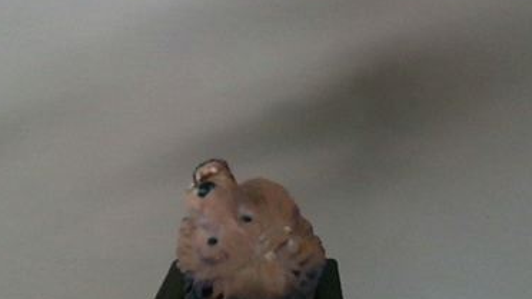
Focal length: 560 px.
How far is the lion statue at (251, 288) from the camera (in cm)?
13.7
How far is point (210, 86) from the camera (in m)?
0.326
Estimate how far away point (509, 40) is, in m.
0.312
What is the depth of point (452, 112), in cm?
32.7
